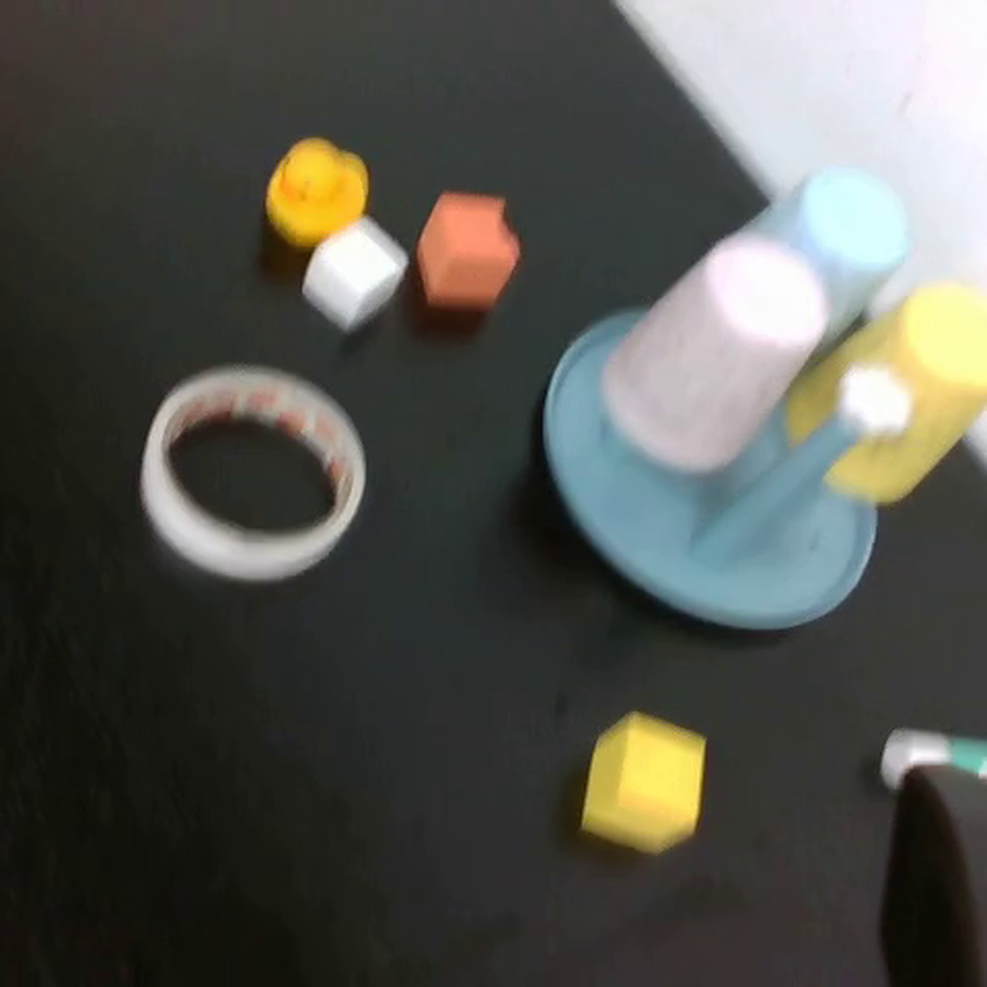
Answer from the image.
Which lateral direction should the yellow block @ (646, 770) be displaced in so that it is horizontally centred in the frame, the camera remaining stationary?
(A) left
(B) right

A

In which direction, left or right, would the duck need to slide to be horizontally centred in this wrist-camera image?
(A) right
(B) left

A

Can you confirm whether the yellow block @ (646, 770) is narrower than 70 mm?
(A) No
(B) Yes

B

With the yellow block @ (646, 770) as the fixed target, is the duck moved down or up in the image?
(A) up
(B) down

B

